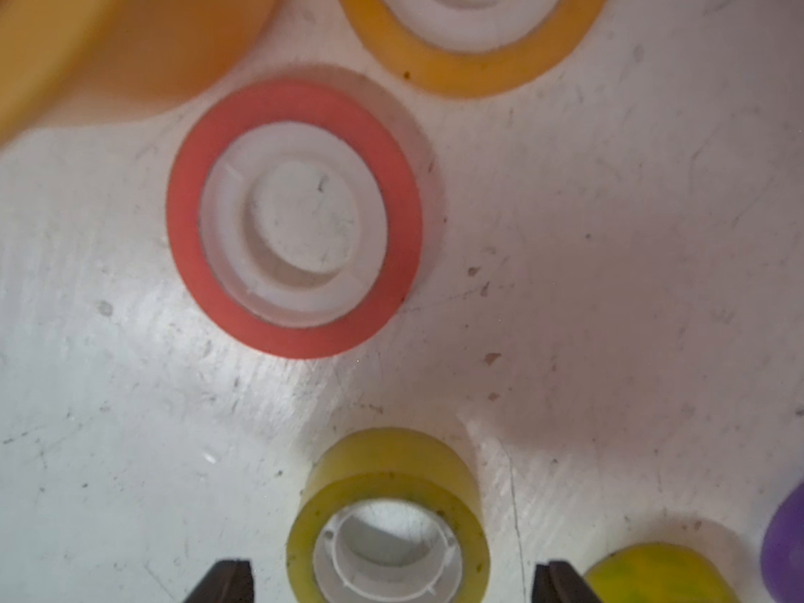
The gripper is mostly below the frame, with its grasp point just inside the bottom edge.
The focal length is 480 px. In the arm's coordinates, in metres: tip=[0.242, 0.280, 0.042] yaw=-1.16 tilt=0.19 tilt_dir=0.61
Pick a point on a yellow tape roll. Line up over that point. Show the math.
Yellow tape roll: pixel (393, 589)
Going straight down, the gripper lands at: (415, 485)
Gap right in the image ≈ -0.006 m
Gap up in the image ≈ -0.023 m
Image right, in the arm's axes = (cos(yaw), sin(yaw)) = (cos(-1.16), sin(-1.16)) = (0.399, -0.917)
Image up, in the arm's axes = (-sin(yaw), cos(yaw)) = (0.917, 0.399)
Move = gap right · image right + gap up · image up = -0.006 · (0.399, -0.917) + (-0.023) · (0.917, 0.399) = (-0.023, -0.004) m
Goal = tip + move = (0.242, 0.280) + (-0.023, -0.004) = (0.219, 0.276) m
Distance to move = √((-0.023)² + (-0.004)²) = 0.023 m
Lined up before the move (within 0.02 m)? 0.023 ≥ 0.02, so no
